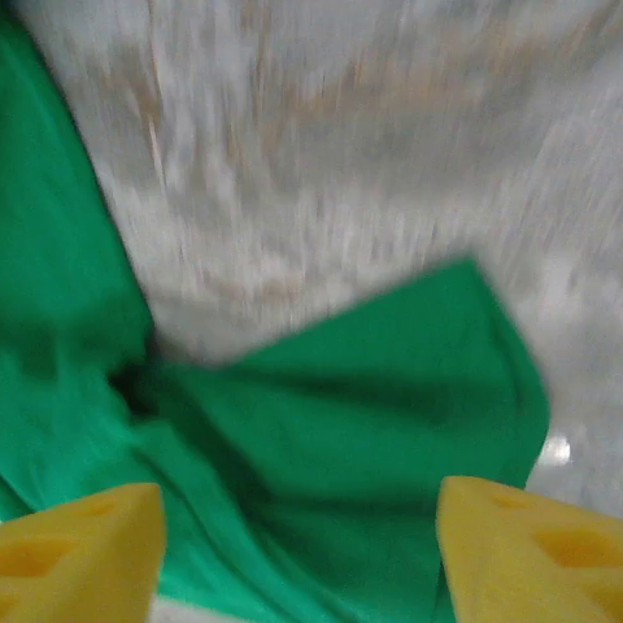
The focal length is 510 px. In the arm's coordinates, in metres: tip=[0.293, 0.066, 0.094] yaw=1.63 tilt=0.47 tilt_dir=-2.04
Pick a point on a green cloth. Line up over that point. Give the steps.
Green cloth: at (299, 460)
Going straight down, the gripper lands at: (394, 377)
Offset right in the picture ≈ -0.029 m
Offset up in the picture ≈ -0.028 m
Picture right, in the arm's axes = (cos(yaw), sin(yaw)) = (cos(1.63), sin(1.63)) = (-0.059, 0.998)
Picture up, in the arm's axes = (-sin(yaw), cos(yaw)) = (-0.998, -0.059)
Move = offset right · picture right + offset up · picture up = -0.029 · (-0.059, 0.998) + (-0.028) · (-0.998, -0.059) = (0.030, -0.027) m
New position = tip + move = (0.293, 0.066) + (0.030, -0.027) = (0.323, 0.039) m
Distance to move = √(0.030² + (-0.027)²) = 0.040 m
Lined up to begin with (within 0.02 m)? 0.040 ≥ 0.02, so no
